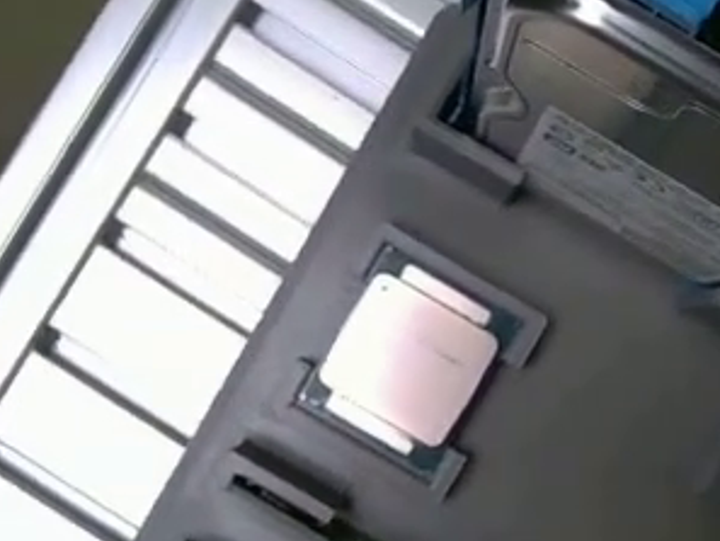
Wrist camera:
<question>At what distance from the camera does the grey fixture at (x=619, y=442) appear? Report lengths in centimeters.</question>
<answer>28.4 cm</answer>
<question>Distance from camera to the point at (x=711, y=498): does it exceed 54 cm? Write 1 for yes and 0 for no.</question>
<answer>0</answer>
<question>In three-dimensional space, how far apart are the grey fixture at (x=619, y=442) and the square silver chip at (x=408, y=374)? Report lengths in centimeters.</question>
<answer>6.9 cm</answer>
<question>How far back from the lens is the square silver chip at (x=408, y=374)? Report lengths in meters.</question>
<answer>0.277 m</answer>
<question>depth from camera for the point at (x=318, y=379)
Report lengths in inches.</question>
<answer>11.1 in</answer>
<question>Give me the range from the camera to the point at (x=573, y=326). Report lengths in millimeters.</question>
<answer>287 mm</answer>
